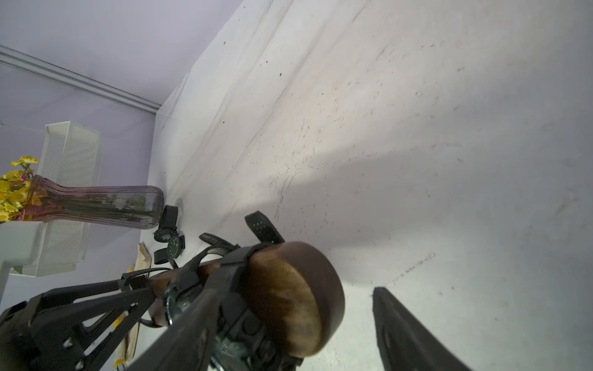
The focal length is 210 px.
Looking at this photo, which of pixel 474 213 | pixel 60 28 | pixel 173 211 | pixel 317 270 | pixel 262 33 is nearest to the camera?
pixel 317 270

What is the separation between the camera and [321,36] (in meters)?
0.225

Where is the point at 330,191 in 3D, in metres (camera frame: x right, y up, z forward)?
(0.034, -0.009, 0.191)

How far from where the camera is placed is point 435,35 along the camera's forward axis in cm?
14.9

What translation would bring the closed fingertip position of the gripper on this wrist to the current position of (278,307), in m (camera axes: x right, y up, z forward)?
(-0.007, -0.006, 0.006)

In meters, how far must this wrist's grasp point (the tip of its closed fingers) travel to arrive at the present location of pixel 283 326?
0.016

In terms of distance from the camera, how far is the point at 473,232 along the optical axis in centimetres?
12.0

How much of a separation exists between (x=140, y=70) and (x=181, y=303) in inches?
26.34

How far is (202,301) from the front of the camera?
0.084 meters

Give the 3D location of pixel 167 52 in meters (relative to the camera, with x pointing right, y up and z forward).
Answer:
(-0.312, 0.298, 0.515)

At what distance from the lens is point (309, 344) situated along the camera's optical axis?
9.5cm

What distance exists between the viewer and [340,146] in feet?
0.624

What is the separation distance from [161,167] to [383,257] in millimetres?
619

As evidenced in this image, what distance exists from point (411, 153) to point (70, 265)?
2.315 ft

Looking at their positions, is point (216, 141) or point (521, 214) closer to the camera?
point (521, 214)

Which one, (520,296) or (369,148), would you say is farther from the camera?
(369,148)

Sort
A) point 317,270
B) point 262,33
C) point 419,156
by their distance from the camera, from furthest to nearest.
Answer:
point 262,33 → point 419,156 → point 317,270

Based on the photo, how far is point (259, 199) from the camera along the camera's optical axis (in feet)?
0.853

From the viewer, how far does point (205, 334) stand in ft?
0.275

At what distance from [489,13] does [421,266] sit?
154 millimetres

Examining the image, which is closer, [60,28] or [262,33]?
[262,33]

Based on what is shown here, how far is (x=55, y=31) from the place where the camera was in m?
0.471

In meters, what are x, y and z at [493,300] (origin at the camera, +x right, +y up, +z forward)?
(0.108, -0.059, 0.111)

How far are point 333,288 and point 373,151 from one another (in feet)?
0.353

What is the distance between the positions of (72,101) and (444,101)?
2.951ft

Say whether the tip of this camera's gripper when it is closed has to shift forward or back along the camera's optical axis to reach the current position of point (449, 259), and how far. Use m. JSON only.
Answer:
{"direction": "forward", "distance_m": 0.031}

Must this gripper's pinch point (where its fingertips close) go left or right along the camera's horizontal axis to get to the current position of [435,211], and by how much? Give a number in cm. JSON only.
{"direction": "right", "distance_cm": 9.2}
